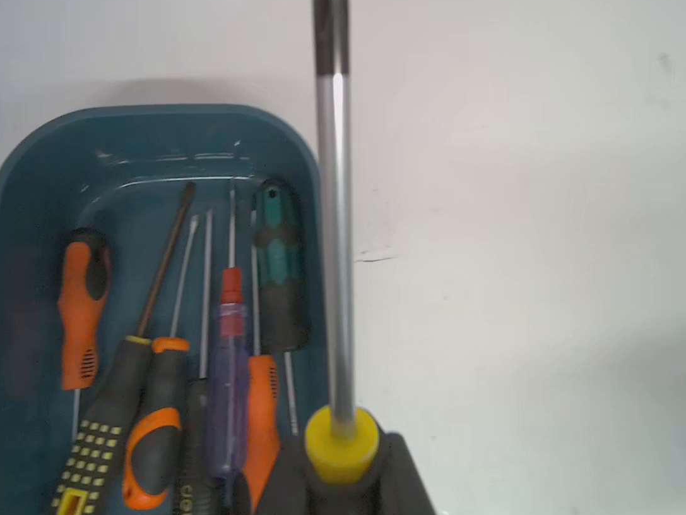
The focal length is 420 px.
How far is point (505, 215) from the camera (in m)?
0.318
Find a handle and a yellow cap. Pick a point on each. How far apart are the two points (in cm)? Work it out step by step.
Handle: at (87, 253), depth ≈ 24.9 cm
Yellow cap: at (339, 458), depth ≈ 8.0 cm
Gap across the image ≈ 14.1 cm
Depth gap = 24.9 − 8.0 = 16.9 cm
Total distance = √(gap across the image² + depth gap²) = √(14.1² + 16.9²) = 22.0 cm
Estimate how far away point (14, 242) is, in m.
0.222
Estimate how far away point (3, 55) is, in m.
0.310
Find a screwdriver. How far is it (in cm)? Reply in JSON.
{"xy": [154, 437], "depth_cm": 22.3}
